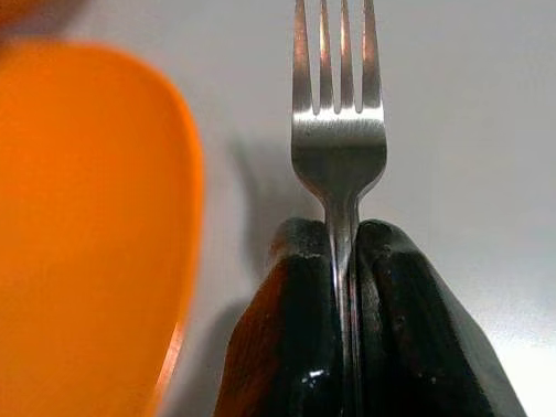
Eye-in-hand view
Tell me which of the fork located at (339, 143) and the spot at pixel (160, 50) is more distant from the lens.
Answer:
The spot at pixel (160, 50)
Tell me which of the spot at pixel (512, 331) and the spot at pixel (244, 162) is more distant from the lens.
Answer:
The spot at pixel (244, 162)
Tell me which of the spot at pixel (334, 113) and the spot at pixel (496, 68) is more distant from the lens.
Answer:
The spot at pixel (496, 68)
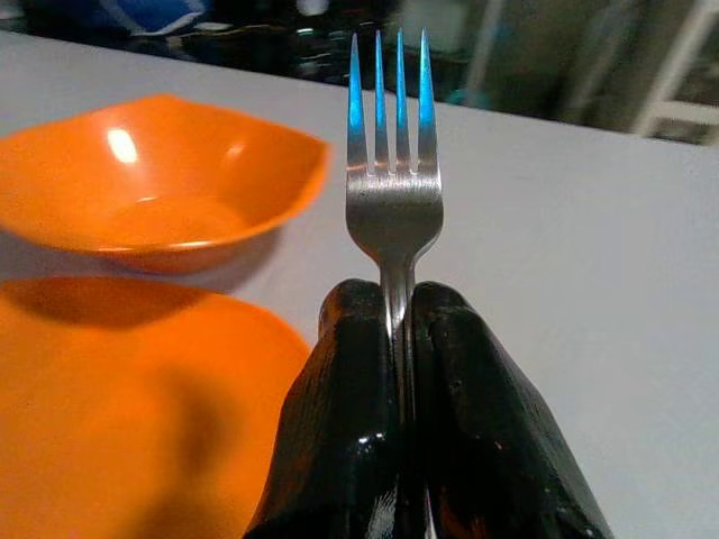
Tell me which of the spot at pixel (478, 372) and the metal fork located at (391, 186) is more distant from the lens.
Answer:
The metal fork located at (391, 186)
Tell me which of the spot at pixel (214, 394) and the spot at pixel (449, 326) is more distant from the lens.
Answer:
The spot at pixel (214, 394)
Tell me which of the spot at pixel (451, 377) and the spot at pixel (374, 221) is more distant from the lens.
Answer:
The spot at pixel (374, 221)
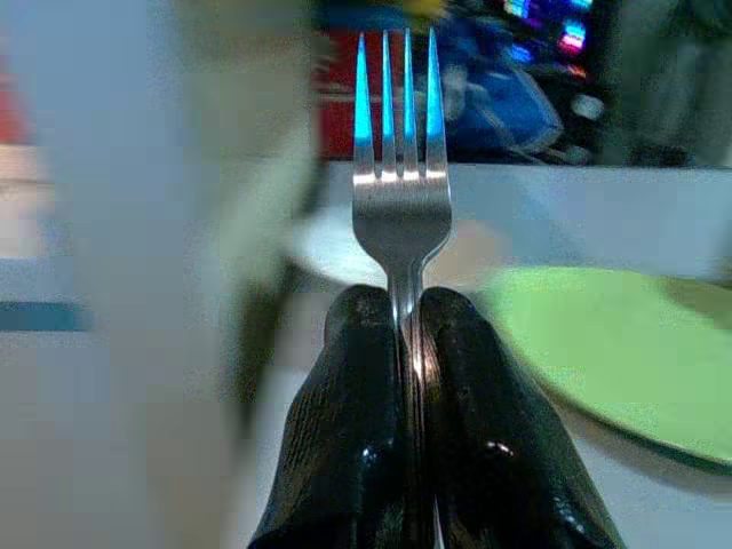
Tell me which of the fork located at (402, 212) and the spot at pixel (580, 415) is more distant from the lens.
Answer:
The spot at pixel (580, 415)
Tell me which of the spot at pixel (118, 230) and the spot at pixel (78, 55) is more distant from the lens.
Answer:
The spot at pixel (118, 230)
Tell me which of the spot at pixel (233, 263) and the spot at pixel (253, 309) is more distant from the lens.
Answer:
The spot at pixel (253, 309)
